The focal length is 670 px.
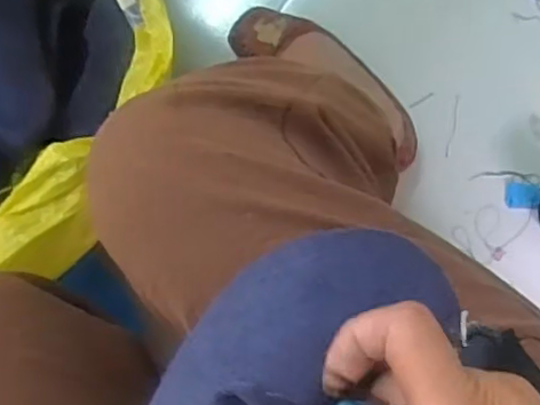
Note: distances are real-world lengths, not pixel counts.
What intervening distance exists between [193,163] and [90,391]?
0.563ft

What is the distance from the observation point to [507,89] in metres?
0.773

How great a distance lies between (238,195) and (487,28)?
586 millimetres

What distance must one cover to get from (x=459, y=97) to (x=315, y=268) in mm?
579

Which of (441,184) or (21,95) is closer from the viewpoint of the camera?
(21,95)

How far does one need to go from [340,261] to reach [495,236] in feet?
1.810

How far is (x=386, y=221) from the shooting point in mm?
327

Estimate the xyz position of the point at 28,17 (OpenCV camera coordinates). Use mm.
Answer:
(-205, -155, 651)

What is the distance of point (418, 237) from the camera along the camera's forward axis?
0.330 m

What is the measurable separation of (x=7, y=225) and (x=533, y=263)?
561mm

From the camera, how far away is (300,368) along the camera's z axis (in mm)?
247

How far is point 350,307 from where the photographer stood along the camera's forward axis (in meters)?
0.251

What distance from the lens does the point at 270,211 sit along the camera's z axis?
31.2 cm

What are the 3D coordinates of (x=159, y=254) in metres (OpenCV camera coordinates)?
(-0.051, 0.026, 0.326)

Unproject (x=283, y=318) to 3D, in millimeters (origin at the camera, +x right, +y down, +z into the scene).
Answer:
(5, 45, 255)

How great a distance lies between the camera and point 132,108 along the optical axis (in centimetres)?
34.3

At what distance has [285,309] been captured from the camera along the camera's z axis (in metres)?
0.256

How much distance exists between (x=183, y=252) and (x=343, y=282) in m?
0.094

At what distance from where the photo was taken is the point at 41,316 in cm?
38.7
